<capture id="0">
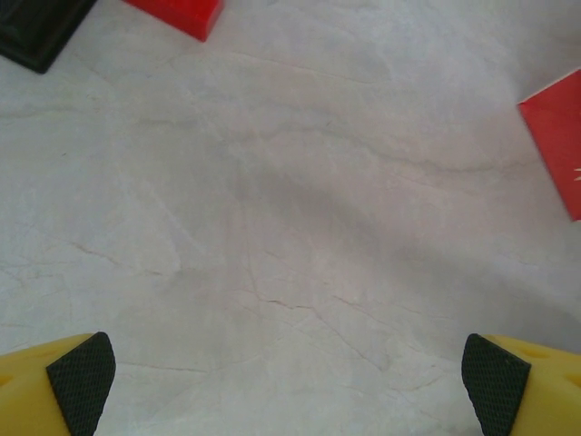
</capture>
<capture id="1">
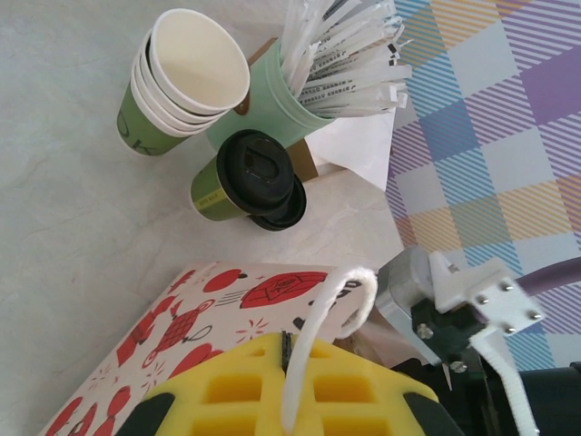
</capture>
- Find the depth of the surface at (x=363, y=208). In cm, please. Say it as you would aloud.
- sixty-four centimetres
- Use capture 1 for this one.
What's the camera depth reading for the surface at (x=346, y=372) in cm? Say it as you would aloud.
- seven centimetres
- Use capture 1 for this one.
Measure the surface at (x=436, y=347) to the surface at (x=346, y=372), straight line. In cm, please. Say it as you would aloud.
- nine centimetres
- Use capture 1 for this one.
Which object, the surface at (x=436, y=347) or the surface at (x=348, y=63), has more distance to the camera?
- the surface at (x=348, y=63)
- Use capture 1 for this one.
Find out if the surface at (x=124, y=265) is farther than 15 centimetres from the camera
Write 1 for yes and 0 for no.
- 1
